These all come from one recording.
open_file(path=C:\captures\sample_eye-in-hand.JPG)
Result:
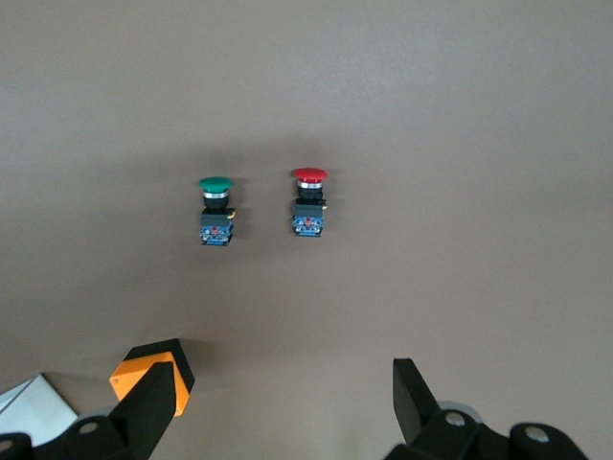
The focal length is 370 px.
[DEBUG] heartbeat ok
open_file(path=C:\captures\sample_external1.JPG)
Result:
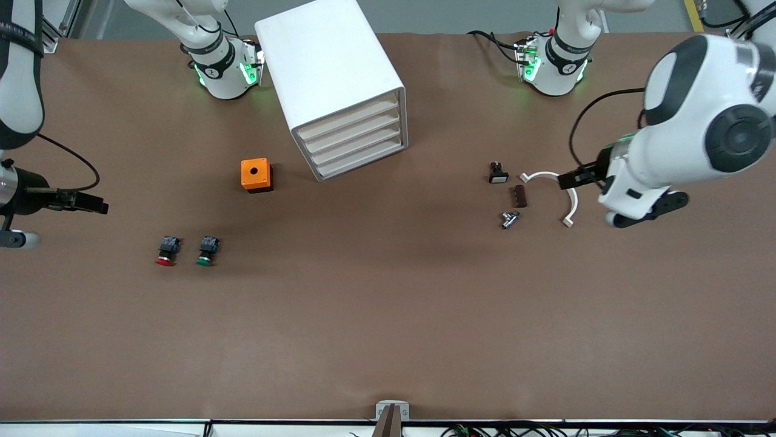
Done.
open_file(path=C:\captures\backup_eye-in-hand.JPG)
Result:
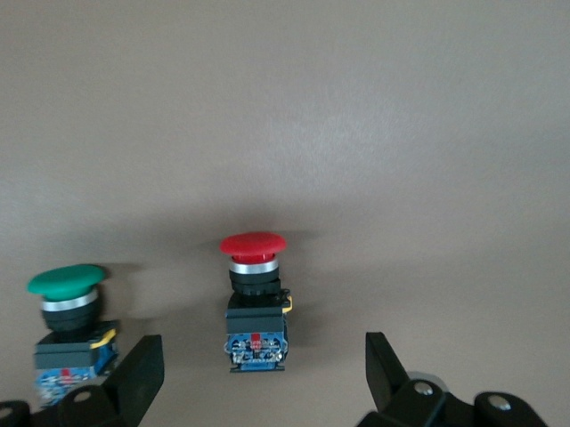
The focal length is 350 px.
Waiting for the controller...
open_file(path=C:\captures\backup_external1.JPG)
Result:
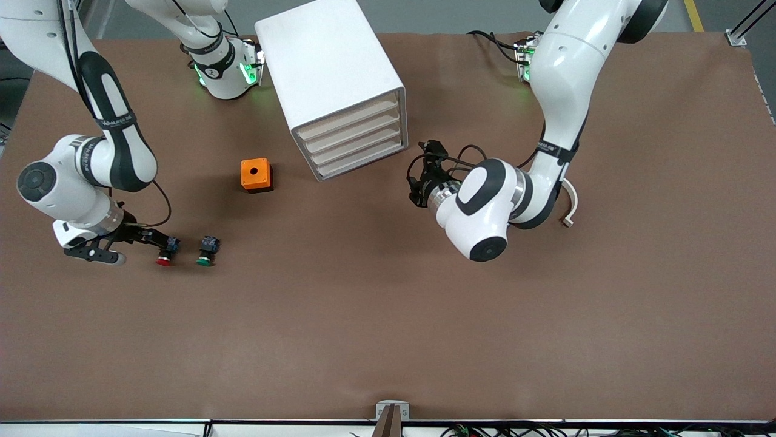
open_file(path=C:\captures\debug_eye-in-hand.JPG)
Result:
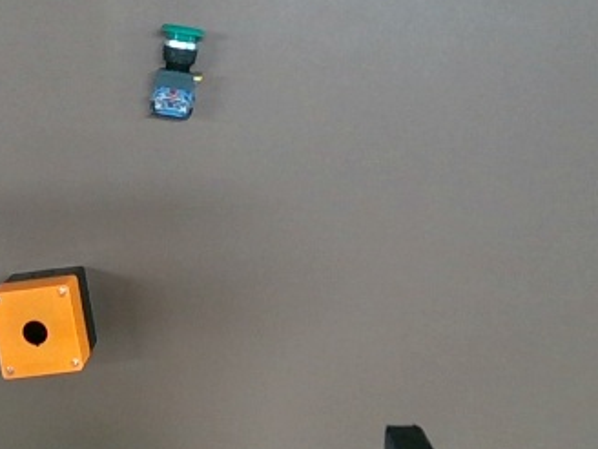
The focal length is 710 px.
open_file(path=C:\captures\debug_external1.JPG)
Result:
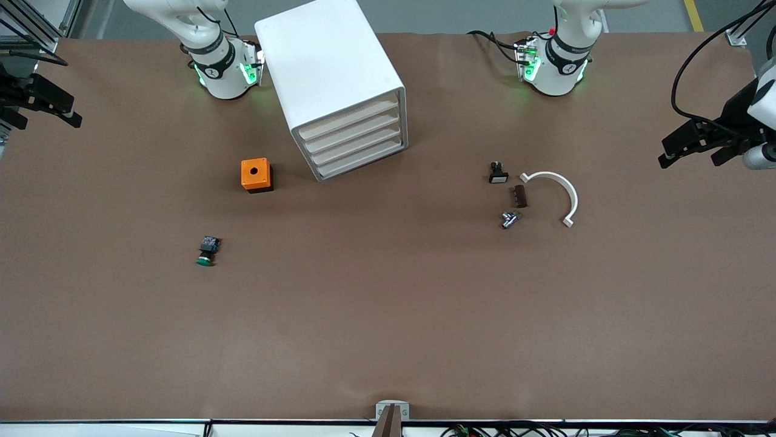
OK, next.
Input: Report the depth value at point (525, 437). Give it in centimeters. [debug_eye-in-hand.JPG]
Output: Approx. 71.5 centimetres
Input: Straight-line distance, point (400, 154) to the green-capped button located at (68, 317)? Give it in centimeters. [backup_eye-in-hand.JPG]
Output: Approx. 22.5 centimetres
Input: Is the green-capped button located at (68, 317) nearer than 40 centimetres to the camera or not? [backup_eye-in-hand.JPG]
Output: Yes
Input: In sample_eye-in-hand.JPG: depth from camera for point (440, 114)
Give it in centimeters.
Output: Approx. 43.3 centimetres
